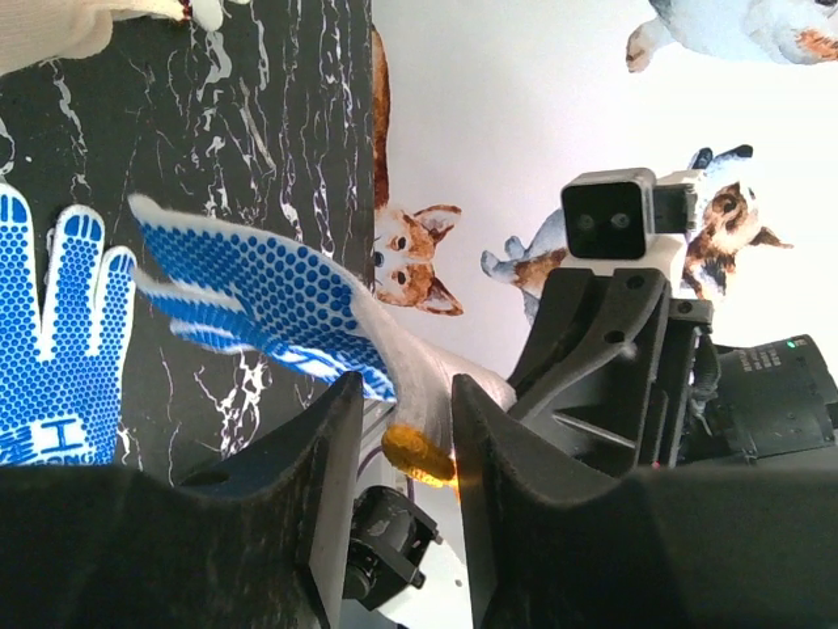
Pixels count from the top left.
sideways move to the blue-dotted glove seen at (62, 357): Left: 7.5 inches.
the blue-dotted glove seen at (62, 357) ahead of fingertips along the gripper's pointing direction: 3.1 inches.
